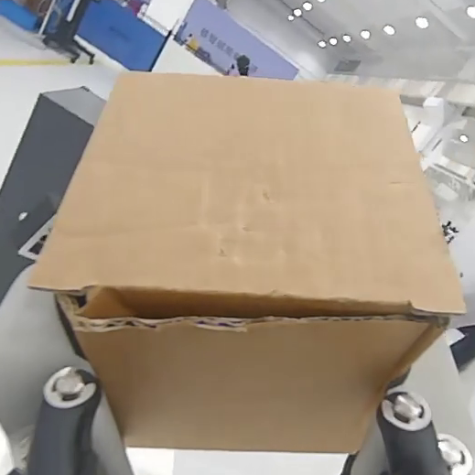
### the brown carton how wide
Measure in inches.
3.1 inches

